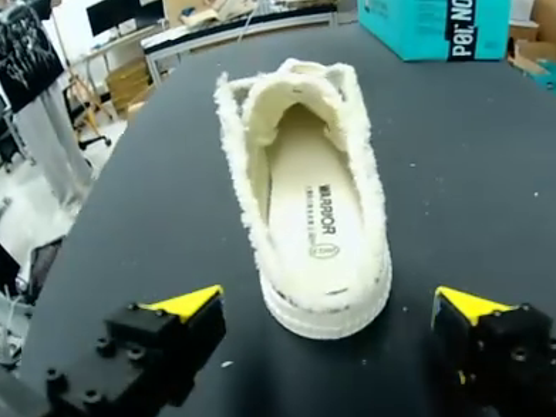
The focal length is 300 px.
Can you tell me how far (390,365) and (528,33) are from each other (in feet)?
7.29

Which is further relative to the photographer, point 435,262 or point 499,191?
point 499,191

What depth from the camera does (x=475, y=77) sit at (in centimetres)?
35.5

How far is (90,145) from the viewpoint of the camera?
2310 millimetres

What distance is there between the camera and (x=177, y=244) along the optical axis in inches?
9.13

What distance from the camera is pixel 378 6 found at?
0.46 meters

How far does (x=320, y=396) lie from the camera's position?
134 mm

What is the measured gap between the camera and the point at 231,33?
121.4cm

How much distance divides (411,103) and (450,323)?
312 mm

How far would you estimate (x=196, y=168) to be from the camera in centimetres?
30.3

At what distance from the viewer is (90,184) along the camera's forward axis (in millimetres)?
1863

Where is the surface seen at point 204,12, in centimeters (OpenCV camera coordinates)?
(-45.4, -105.3, 135.4)

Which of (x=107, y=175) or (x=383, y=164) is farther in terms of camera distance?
(x=107, y=175)

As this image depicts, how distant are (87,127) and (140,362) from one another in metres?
3.10

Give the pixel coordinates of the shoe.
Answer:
[307, 201]

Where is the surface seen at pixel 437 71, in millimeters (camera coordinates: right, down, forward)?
(244, -212, 382)

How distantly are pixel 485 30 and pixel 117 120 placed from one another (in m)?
3.03

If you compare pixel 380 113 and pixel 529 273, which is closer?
pixel 529 273
